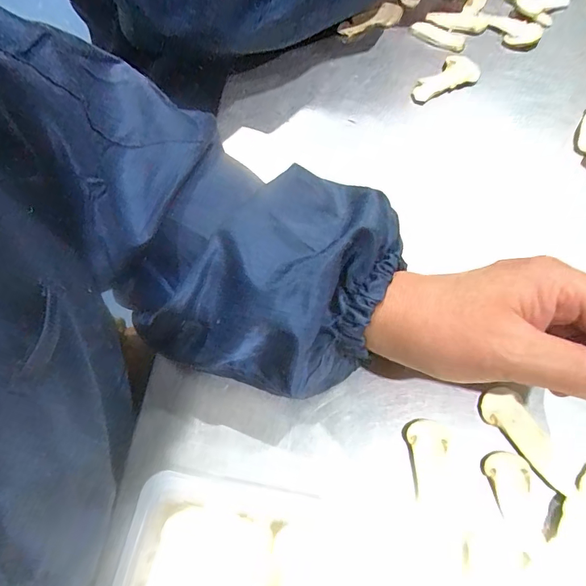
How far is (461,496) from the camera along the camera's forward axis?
0.795ft

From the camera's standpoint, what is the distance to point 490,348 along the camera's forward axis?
189 mm

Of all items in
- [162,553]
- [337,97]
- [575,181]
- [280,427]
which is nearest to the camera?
[162,553]

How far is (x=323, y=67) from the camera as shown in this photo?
399mm

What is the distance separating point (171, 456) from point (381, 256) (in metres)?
0.176

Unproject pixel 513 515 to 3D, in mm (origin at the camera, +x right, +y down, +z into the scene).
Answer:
(124, 125, 236)

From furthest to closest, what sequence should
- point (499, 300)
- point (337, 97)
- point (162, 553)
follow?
point (337, 97), point (162, 553), point (499, 300)

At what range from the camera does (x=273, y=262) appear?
20.9 cm

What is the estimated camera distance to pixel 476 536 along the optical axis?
233 millimetres

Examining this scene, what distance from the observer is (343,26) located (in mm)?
421

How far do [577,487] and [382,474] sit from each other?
0.367 feet

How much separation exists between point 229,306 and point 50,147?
0.112m

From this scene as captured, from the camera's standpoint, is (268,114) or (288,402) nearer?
(288,402)

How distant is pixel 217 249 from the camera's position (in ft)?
0.720

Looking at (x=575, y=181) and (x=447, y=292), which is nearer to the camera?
(x=447, y=292)

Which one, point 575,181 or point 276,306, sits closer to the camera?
point 276,306

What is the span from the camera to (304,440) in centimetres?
26.0

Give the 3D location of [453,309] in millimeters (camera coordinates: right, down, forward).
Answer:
(77, 8, 201)

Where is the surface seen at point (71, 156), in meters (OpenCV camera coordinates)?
(-0.106, -0.066, 0.201)

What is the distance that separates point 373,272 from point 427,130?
233 millimetres

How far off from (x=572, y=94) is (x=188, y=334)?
0.395 meters

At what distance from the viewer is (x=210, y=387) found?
0.275 metres

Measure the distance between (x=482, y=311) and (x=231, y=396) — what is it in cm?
16.1
